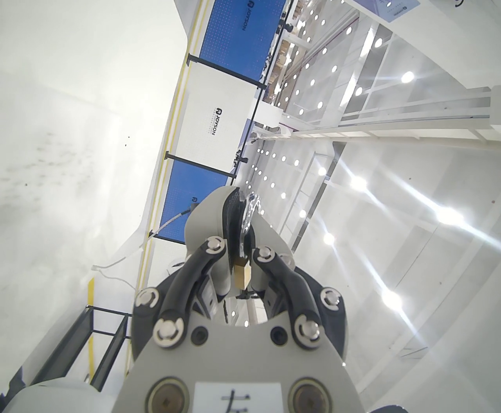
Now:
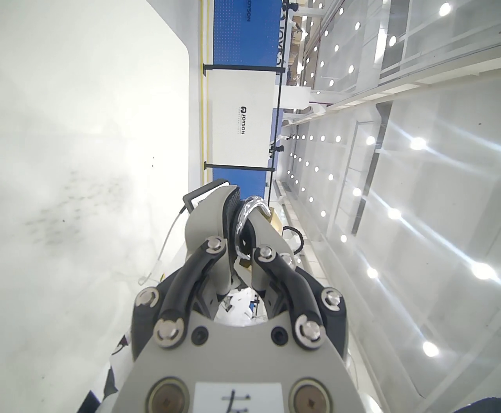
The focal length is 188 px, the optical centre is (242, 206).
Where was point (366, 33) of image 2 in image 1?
[340, 77]
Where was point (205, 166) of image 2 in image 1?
[166, 155]
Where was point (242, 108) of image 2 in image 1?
[218, 110]
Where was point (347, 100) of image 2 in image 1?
[311, 131]
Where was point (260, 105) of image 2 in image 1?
[236, 112]
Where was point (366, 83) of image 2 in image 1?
[329, 121]
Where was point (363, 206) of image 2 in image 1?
[305, 227]
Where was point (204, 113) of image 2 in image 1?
[178, 102]
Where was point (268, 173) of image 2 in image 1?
[229, 178]
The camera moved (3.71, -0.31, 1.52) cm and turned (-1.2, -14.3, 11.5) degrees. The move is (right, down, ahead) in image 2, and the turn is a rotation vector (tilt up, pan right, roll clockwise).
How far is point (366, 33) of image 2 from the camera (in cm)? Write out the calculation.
Same point in image 1: (340, 77)
Lens distortion: too large to triangulate
Estimated depth ≈ 611.2 cm
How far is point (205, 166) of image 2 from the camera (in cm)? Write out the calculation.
Same point in image 1: (166, 155)
Lens distortion: small
Corrected for the turn = (166, 155) rotated by (1.2, 14.3, -11.5) degrees = (208, 165)
Shift in x = 208 − 205 = 3 px, too small to triangulate
Estimated depth ≈ 315.5 cm
